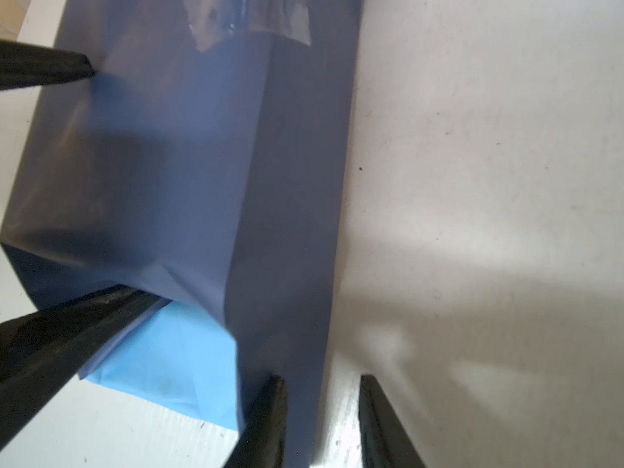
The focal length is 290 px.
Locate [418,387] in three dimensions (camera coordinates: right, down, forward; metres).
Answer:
(0.041, 0.055, 0.109)

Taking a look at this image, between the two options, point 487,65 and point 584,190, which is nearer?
point 584,190

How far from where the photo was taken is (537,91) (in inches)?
4.11

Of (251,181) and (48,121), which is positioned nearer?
(251,181)

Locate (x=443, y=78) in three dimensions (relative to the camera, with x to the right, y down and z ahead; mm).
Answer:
(58, -64, 122)

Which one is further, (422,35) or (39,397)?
(422,35)

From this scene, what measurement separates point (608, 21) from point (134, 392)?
279mm

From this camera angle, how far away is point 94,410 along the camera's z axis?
19.7 cm

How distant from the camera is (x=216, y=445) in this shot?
0.147 metres

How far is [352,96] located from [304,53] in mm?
49

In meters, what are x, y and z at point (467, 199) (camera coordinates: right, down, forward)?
(0.061, -0.013, 0.110)

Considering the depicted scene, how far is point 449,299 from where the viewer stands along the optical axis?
108mm

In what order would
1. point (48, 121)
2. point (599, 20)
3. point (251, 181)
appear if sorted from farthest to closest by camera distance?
point (48, 121), point (599, 20), point (251, 181)

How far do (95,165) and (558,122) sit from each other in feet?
0.547

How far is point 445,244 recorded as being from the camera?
11.1 cm

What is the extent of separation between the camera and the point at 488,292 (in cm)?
10.2

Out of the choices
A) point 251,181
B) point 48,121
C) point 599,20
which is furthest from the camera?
point 48,121

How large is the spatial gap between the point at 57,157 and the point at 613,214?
0.202 m

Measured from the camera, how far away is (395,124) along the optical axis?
0.129m

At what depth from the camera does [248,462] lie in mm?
62

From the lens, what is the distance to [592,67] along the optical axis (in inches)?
3.84

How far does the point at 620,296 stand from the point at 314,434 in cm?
11.9

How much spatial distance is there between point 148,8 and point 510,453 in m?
0.192
